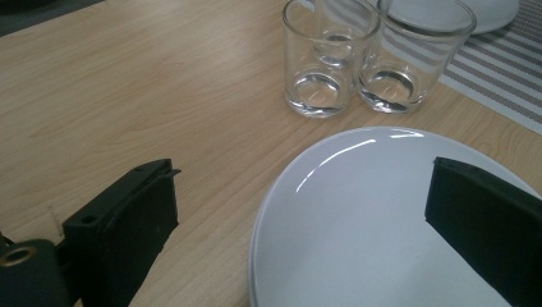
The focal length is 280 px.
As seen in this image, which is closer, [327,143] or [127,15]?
[327,143]

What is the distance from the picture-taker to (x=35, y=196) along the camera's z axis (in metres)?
0.214

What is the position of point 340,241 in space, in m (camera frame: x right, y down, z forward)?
(0.047, 0.059, 0.188)

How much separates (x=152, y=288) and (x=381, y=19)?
24.6 centimetres

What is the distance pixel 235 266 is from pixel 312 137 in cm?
12.5

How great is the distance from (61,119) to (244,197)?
19.3 centimetres

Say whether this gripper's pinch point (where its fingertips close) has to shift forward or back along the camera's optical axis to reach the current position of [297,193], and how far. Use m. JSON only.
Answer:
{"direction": "forward", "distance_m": 0.084}

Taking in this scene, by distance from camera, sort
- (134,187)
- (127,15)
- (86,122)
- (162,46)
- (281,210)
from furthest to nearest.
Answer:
(127,15), (162,46), (86,122), (281,210), (134,187)

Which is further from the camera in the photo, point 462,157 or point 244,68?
point 244,68

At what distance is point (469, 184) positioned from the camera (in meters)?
0.079

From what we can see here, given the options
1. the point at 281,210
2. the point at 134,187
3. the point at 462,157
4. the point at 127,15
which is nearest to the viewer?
the point at 134,187

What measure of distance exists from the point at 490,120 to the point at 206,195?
26.9 centimetres

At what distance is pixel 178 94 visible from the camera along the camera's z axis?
0.914 ft

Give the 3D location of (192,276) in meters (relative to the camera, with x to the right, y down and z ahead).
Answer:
(-0.053, 0.082, 0.183)

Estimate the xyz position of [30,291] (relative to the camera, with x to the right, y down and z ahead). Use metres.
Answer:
(-0.043, 0.025, 0.049)

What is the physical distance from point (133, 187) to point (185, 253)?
136mm

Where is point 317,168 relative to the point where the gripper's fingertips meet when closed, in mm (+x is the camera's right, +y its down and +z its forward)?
(25, 4, 95)

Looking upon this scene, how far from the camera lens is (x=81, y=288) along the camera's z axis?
0.061m

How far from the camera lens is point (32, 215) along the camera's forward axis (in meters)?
0.205

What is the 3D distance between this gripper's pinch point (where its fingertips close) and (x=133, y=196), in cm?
6.3

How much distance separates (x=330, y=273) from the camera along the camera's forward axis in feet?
0.578

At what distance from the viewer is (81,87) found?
0.283 m

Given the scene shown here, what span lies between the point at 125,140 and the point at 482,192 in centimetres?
25.4

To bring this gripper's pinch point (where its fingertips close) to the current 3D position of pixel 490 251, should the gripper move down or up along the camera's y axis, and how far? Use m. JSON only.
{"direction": "down", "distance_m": 0.019}

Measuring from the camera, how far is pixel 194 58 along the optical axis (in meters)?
0.310

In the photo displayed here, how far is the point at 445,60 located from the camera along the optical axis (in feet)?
0.700

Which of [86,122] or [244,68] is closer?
[86,122]
